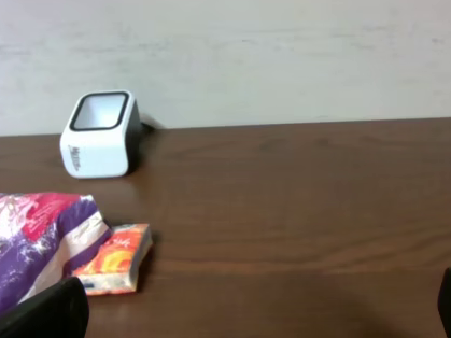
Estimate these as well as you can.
[request] Is the orange Kleenex packet at pixel (107, 276) further left than the gripper is? Write 1 for yes and 0 for no.
[reply] 1
[request] what's the forward distance to the orange Kleenex packet at pixel (107, 276) from the fingertips along the tool axis
[reply] 6.2 inches
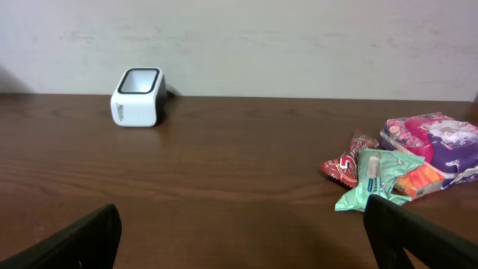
[request] Is the red packet at pixel (339, 167) further left than the gripper is? Write 1 for yes and 0 for no.
[reply] 0
[request] what's the forward distance to the purple-pink pack at pixel (438, 137) from the fingertips along the tool axis
[reply] 9.4 inches
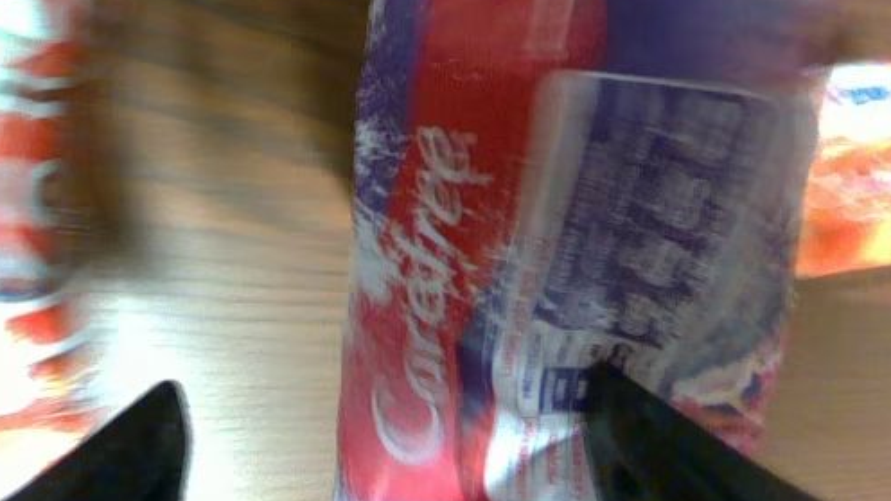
[request] Is the red packet at pixel (866, 198) further left than the gripper is? Write 1 for yes and 0 for no.
[reply] 0
[request] what's the forward distance to the red packet at pixel (866, 198) from the fingertips along the tool axis
[reply] 4.7 inches
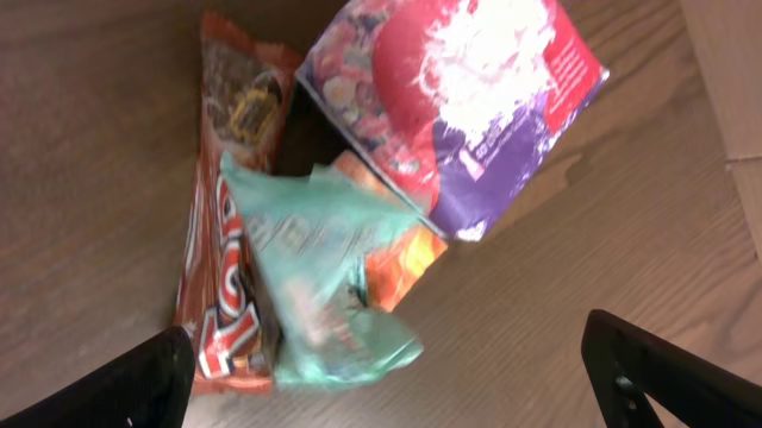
[request] Is the red packet at pixel (226, 315) further left than the gripper is? Write 1 for yes and 0 for no.
[reply] 1
[request] what's the forward distance to the red packet at pixel (226, 315) from the fingertips along the tool axis
[reply] 2.2 inches
